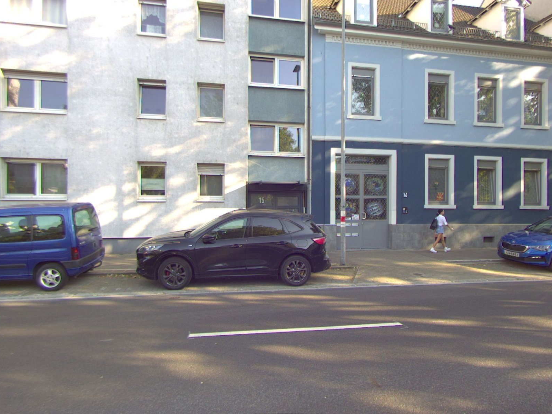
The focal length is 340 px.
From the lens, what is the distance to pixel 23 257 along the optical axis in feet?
23.6

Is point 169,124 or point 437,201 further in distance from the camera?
point 437,201

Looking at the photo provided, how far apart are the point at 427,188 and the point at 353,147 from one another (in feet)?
12.3

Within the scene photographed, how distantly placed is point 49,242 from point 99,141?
5341 millimetres

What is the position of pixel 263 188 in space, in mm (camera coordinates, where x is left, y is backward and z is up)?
(448, -12784, 648)

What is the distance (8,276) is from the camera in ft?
23.9

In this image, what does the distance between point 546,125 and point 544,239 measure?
7.79m

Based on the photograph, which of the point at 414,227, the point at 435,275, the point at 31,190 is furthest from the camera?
the point at 414,227

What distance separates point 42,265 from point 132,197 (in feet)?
15.7

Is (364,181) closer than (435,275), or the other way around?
(435,275)

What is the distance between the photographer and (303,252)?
26.1 ft

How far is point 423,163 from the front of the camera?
13.6m

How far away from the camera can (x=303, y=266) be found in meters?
7.76

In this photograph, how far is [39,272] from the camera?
24.0 ft

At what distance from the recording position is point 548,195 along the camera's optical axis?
14605 millimetres

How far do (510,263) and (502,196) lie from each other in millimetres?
5291

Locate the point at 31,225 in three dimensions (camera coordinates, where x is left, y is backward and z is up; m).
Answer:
(6.07, -8.60, -0.45)

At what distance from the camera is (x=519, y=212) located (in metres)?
14.4

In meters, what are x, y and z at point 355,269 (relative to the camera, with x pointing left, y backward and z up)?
(-2.17, -9.18, -1.65)

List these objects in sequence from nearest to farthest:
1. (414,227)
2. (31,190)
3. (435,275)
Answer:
(435,275), (31,190), (414,227)

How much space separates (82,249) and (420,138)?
12191mm

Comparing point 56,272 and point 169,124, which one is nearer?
point 56,272

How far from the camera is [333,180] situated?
1308 centimetres
